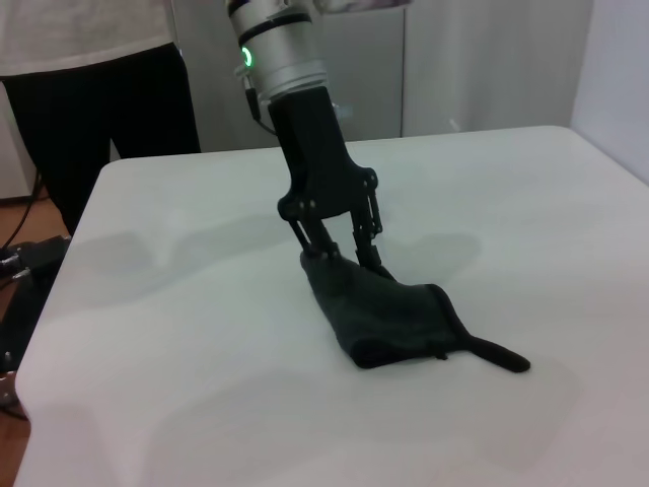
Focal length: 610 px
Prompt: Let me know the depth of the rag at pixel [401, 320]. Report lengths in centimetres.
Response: roughly 44.2 cm

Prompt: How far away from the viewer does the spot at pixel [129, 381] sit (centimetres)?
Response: roughly 41.7 cm

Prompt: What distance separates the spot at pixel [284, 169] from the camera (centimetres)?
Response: roughly 69.6 cm

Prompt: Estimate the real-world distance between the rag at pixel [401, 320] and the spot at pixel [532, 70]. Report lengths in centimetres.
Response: roughly 80.3 cm

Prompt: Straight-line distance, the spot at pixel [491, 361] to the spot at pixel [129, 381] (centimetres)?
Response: roughly 24.7 cm

